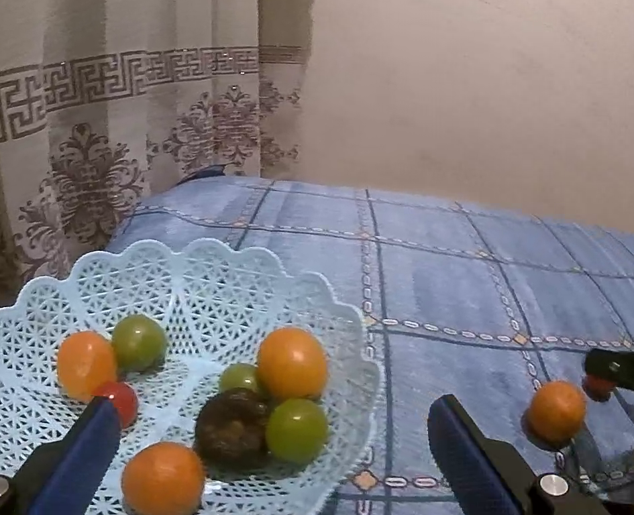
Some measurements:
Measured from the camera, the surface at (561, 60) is 37.0 in away.
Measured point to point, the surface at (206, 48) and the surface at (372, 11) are 25.0 in apart.
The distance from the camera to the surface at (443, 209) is 20.5 in.
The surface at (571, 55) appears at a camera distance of 36.5 in.
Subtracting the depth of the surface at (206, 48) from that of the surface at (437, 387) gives -11.8 in.
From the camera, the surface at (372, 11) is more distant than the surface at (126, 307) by 28.2 in.
